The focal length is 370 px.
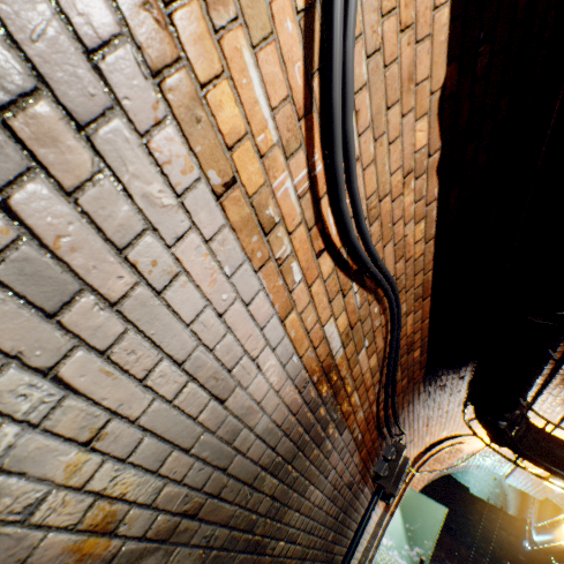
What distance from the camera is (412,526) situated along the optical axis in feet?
22.9

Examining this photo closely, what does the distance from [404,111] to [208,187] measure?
1011mm

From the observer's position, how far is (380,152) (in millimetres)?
1534

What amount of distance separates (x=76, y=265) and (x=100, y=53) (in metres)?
0.39

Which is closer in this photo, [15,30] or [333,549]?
[15,30]

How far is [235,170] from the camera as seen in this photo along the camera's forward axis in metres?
0.99

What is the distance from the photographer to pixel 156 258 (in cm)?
88

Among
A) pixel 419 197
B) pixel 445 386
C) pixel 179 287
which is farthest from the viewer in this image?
pixel 445 386

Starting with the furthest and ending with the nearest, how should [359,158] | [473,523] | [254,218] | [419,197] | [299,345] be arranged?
[473,523]
[419,197]
[299,345]
[359,158]
[254,218]

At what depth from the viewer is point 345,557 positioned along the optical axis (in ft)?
13.8

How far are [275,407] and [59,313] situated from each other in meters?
1.10

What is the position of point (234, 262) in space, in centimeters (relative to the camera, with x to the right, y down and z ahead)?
(-14, -6, 111)

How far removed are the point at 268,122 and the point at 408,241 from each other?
4.47 feet

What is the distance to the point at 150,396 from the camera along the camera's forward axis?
39.9 inches

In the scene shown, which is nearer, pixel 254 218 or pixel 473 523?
pixel 254 218

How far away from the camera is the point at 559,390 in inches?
196

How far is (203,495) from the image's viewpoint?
4.57ft

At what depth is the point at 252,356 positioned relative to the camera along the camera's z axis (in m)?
1.35

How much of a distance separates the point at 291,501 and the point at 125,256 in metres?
2.01

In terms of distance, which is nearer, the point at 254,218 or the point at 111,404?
the point at 111,404

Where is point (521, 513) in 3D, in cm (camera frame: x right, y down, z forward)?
(1293, 1249, 1931)

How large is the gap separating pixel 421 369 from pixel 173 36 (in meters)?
3.63

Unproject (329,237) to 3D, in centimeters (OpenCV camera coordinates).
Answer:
(19, -18, 149)
